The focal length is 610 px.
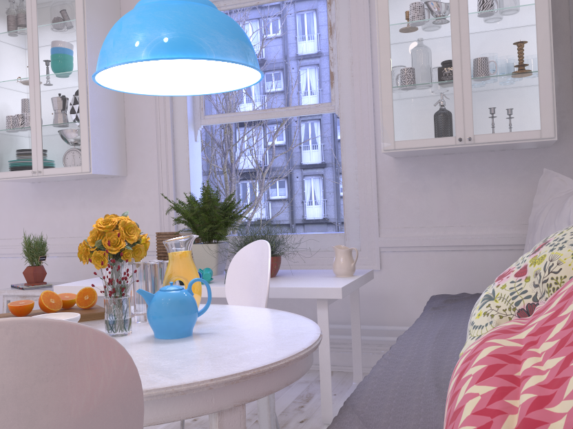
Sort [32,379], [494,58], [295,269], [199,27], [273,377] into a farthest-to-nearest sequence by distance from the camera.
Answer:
[295,269]
[494,58]
[199,27]
[273,377]
[32,379]

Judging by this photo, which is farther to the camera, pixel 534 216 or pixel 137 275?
pixel 534 216

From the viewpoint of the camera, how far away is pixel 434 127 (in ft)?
10.1

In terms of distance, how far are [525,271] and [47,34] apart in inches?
133

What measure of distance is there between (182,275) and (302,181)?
215 inches

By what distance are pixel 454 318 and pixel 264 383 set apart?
143cm

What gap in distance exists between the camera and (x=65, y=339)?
0.78 m

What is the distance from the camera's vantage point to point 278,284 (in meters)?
2.81

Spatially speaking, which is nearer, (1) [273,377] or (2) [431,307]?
(1) [273,377]

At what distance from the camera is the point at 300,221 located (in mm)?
7236

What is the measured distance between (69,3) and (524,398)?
3.72 m

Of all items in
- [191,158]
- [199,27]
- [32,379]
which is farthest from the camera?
[191,158]

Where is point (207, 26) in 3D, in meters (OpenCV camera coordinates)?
(-0.24, -0.57, 1.82)

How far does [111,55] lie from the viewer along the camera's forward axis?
71.7 inches

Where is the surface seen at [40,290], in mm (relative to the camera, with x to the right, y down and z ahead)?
(-1490, 462, 3656)

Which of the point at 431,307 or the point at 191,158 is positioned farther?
the point at 191,158

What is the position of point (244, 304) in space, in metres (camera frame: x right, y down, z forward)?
(-0.17, 0.38, 2.53)

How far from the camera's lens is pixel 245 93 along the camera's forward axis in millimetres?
3990

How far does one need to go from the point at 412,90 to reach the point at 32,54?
2.43 metres

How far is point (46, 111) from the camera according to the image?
12.6 feet

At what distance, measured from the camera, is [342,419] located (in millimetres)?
1399

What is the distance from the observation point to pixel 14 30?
391 cm

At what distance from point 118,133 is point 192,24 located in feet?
7.86
